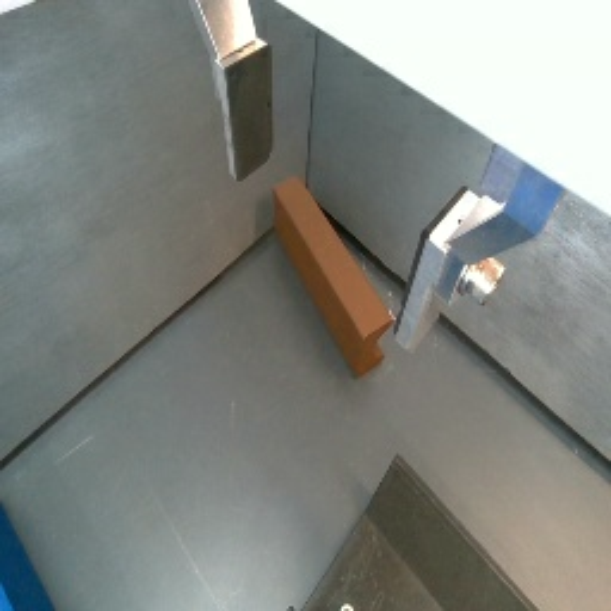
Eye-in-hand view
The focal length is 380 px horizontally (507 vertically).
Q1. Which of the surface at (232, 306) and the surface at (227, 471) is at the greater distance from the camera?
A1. the surface at (232, 306)

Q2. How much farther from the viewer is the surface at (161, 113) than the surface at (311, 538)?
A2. approx. 67 millimeters

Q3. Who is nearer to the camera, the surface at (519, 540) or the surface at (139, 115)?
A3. the surface at (519, 540)

